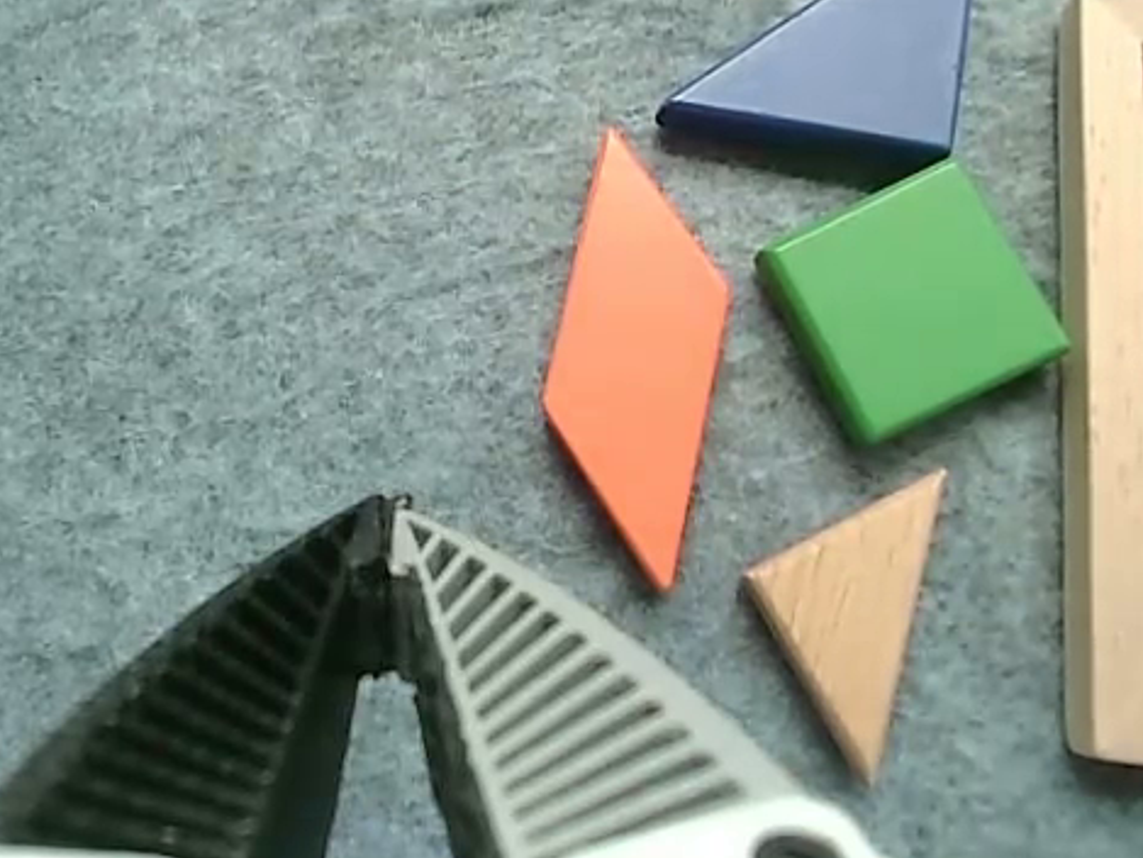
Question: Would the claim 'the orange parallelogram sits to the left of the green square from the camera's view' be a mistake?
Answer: No

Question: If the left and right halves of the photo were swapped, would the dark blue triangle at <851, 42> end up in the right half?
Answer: No

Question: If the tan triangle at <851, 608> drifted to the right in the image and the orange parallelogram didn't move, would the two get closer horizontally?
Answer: No

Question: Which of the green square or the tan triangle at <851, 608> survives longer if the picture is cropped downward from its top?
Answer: The tan triangle

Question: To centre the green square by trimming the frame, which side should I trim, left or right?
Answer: Left

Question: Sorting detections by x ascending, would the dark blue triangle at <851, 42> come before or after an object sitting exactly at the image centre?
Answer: After

